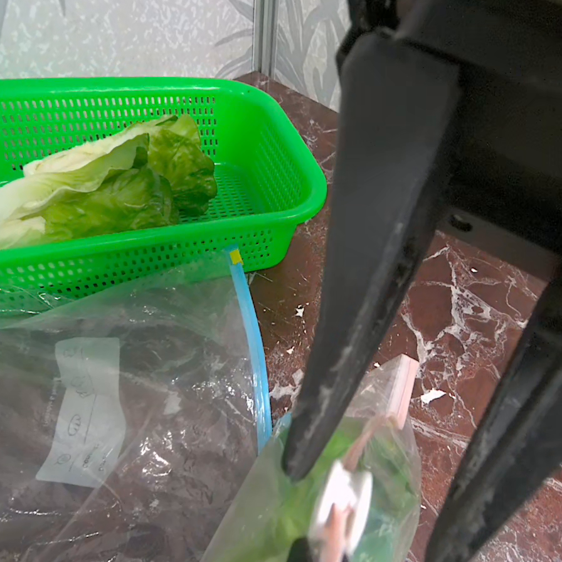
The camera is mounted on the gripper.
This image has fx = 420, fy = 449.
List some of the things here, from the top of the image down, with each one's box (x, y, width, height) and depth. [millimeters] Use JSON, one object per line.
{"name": "green lettuce", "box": [24, 114, 193, 102], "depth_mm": 424}
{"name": "green lettuce", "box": [39, 167, 139, 74], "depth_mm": 348}

